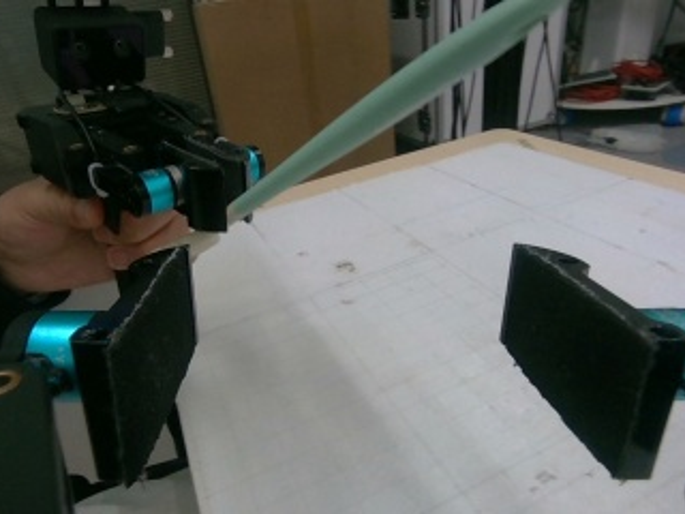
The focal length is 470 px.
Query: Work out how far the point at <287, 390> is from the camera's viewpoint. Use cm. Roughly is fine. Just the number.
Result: 31
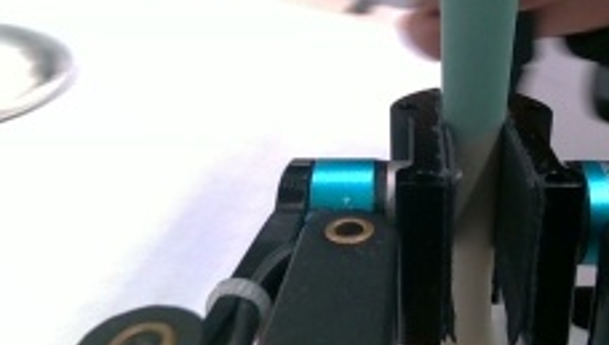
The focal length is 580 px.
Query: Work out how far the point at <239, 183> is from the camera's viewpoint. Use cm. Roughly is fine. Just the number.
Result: 32
